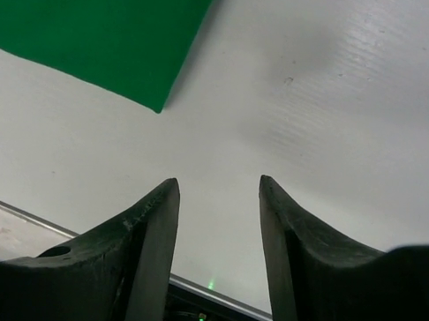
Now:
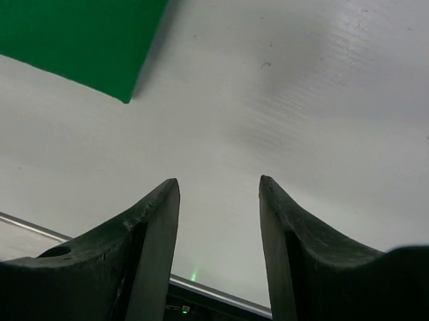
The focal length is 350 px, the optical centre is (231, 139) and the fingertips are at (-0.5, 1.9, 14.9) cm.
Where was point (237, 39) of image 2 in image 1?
[262, 55]
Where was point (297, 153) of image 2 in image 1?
[313, 161]
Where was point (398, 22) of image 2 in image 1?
[413, 42]
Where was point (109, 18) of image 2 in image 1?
[148, 36]
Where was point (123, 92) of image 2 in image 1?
[155, 103]
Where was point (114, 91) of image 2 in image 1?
[147, 101]
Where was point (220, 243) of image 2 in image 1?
[237, 250]
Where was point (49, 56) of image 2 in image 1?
[92, 69]
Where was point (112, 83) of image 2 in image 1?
[146, 94]
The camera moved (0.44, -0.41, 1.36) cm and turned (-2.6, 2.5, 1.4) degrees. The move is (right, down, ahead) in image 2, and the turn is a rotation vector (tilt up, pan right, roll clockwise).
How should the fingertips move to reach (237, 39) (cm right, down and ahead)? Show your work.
Same point in image 1: (262, 55)
Lens distortion: small
With the camera's turn undone = (262, 55) rotated by (2.6, -2.5, -1.4) degrees = (245, 38)
Shift in x = 245 - 237 = 8 px, too small to triangulate
Depth ≈ 16.0 cm
Right of the camera = (x - centre x) · depth / focal length = (237 - 231) · 16.0 / 350 = 0.3 cm
Down from the camera = (y - centre y) · depth / focal length = (39 - 139) · 16.0 / 350 = -4.6 cm
Offset = (right, down, depth) - fingertips = (0.3, -4.6, 16.0) - (-0.5, 1.9, 14.9) = (0.8, -6.5, 1.1) cm
Would closing now pinch that exact spot? no
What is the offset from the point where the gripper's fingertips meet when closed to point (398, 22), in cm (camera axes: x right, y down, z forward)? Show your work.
Same point in image 1: (413, 42)
Lens distortion: small
With the camera's turn undone = (413, 42) rotated by (2.6, -2.5, -1.4) degrees = (394, 23)
Shift in x = 394 - 398 = -4 px, too small to triangulate
Depth ≈ 14.2 cm
Right of the camera = (x - centre x) · depth / focal length = (398 - 231) · 14.2 / 350 = 6.8 cm
Down from the camera = (y - centre y) · depth / focal length = (22 - 139) · 14.2 / 350 = -4.7 cm
Offset = (right, down, depth) - fingertips = (6.8, -4.7, 14.2) - (-0.5, 1.9, 14.9) = (7.3, -6.6, -0.7) cm
Would closing now pinch that exact spot? no
